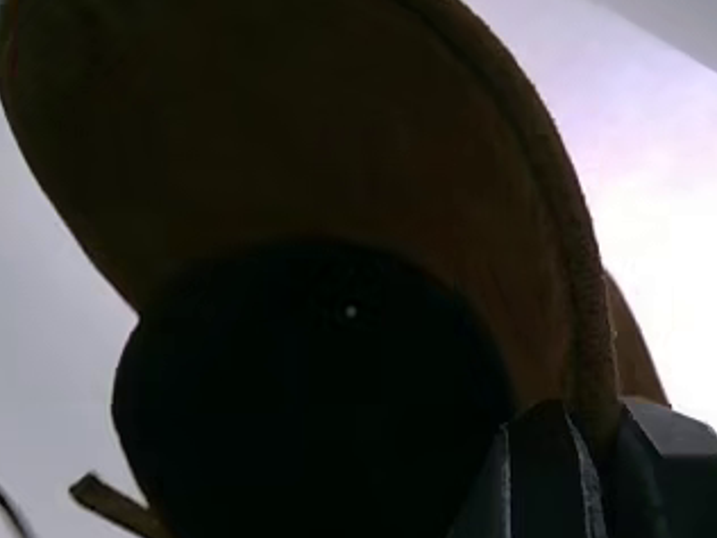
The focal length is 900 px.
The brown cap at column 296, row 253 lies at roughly fifteen centimetres from the camera.
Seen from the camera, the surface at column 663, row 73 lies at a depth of seventy-seven centimetres.
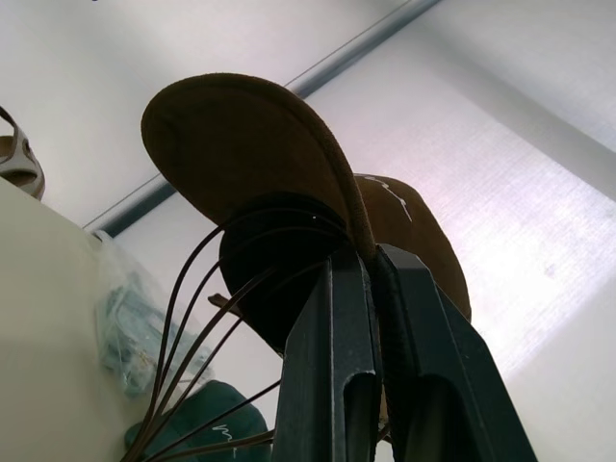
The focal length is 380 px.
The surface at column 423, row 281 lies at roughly seven centimetres from the camera.
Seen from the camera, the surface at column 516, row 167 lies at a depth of eighty centimetres.
